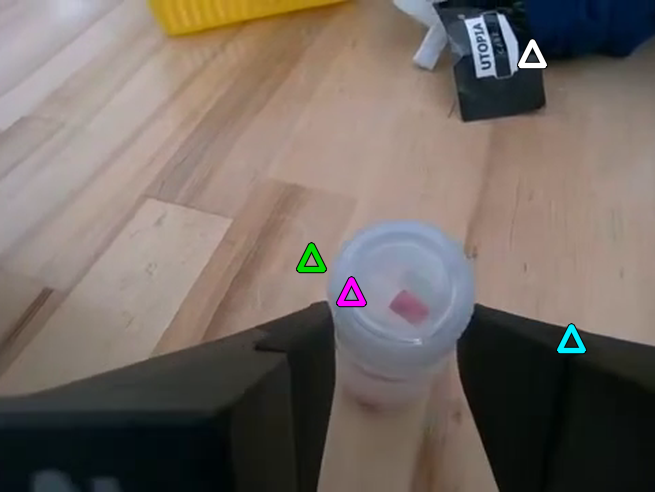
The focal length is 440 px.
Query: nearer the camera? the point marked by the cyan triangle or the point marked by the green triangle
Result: point marked by the cyan triangle
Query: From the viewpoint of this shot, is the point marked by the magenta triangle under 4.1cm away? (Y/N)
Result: N.
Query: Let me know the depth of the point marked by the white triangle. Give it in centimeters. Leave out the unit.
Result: 23.3
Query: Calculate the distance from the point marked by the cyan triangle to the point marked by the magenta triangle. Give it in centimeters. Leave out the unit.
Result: 4.5
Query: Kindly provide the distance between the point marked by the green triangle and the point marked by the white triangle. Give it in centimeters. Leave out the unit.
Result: 17.2
